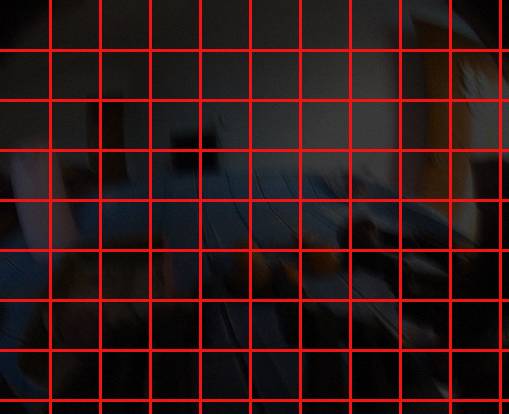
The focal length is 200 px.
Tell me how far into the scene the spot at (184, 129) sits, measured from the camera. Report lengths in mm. 2069
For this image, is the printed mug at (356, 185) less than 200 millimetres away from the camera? no
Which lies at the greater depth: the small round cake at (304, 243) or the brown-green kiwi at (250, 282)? small round cake
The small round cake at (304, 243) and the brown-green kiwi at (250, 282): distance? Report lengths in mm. 176
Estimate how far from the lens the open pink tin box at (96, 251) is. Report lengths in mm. 198
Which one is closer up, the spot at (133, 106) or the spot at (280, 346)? spot at (280, 346)
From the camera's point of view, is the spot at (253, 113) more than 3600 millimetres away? no
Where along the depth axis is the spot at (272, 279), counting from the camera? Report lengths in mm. 108
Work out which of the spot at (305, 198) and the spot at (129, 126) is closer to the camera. spot at (305, 198)
